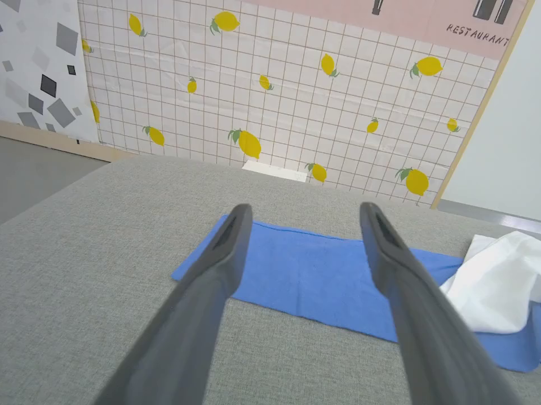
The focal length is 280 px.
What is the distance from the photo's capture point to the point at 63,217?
0.315 metres

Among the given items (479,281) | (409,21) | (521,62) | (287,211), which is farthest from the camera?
(521,62)

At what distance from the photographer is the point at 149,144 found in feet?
3.481

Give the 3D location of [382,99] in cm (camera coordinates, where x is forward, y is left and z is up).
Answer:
(80.9, -33.9, 31.5)

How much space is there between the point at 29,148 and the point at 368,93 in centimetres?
133.1

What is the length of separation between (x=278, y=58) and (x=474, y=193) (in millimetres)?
955

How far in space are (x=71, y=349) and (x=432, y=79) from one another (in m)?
0.938

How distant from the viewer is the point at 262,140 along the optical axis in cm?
95.9

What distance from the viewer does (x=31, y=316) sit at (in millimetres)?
217

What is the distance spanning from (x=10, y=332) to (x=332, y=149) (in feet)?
2.826

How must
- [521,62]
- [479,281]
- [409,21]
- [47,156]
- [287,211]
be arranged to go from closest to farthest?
1. [479,281]
2. [287,211]
3. [409,21]
4. [521,62]
5. [47,156]

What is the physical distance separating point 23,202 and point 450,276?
114.4 centimetres

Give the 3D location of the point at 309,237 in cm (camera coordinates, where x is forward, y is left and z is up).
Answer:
(32.1, -4.5, -4.0)

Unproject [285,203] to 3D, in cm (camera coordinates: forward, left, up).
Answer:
(38.5, -2.0, -0.1)

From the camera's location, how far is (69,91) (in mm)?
1006

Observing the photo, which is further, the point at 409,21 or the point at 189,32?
the point at 189,32

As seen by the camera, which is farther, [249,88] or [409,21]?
[249,88]

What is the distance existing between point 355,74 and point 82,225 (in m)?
0.773

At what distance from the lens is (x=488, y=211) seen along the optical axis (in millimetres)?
1107

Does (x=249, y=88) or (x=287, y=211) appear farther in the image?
(x=249, y=88)

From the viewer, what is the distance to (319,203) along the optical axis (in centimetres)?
39.8

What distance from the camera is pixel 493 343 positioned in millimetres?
224

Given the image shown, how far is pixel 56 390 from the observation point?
0.178 meters
